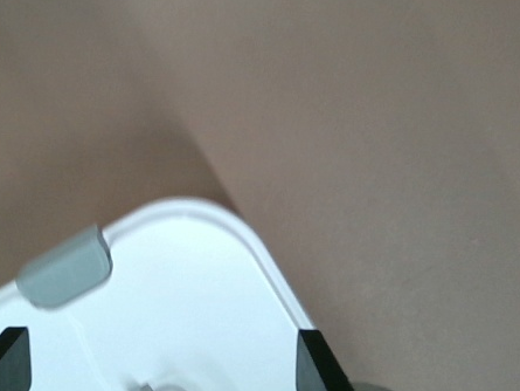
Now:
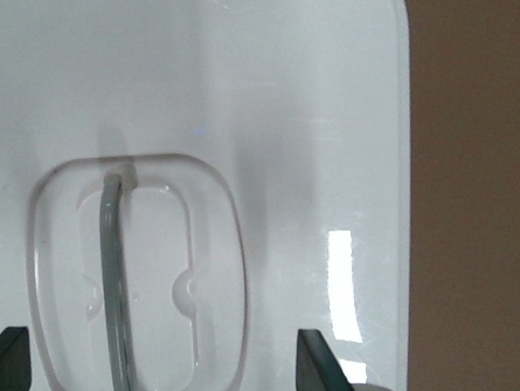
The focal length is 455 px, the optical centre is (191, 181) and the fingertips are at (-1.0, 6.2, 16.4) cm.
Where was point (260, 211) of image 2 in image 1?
[230, 380]
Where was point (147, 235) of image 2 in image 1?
out of view
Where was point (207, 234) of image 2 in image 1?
out of view
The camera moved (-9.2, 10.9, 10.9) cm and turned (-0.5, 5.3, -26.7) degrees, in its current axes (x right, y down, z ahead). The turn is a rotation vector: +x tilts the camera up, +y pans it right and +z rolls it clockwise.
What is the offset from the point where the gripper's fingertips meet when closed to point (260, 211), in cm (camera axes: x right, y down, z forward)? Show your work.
Same point in image 1: (230, 380)
Lens distortion: small
Corrected for the turn = (230, 380) rotated by (0.5, -5.3, 26.7) degrees = (97, 363)
Shift in x = 97 - 260 = -163 px
Pixels from centre = 97 - 191 = -94 px
Depth = (focal length × move right - pixels from centre × move ahead) / shift = (455 × (-9.2) - (-94) × 10.9) / (-163) = (-4186 - (-1024.6)) / (-163) = -3161.4 / (-163) = 19.4 cm
Right of the camera = (x - centre x) × depth / focal length = (260 - 191) × 19.4 / 455 = 2.9 cm
Down from the camera = (y - centre y) × depth / focal length = (211 - 181) × 19.4 / 455 = 1.3 cm
From the fingertips = (right, down, depth) - fingertips = (2.9, 1.3, 19.4) - (-1.0, 6.2, 16.4) = (3.9, -4.9, 3.0) cm
Between the fingers? no
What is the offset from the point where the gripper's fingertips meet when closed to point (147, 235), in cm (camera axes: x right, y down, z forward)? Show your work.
Same point in image 1: out of view, so can't triangulate
Depth by eye ≈ 19.9 cm
Right of the camera = (x - centre x) × depth / focal length = (147 - 191) × 19.9 / 455 = -1.9 cm
Down from the camera = (y - centre y) × depth / focal length = (235 - 181) × 19.9 / 455 = 2.4 cm
From the fingertips = (right, down, depth) - fingertips = (-1.9, 2.4, 19.9) - (-1.0, 6.2, 16.4) = (-0.9, -3.8, 3.5) cm
Between the fingers? no
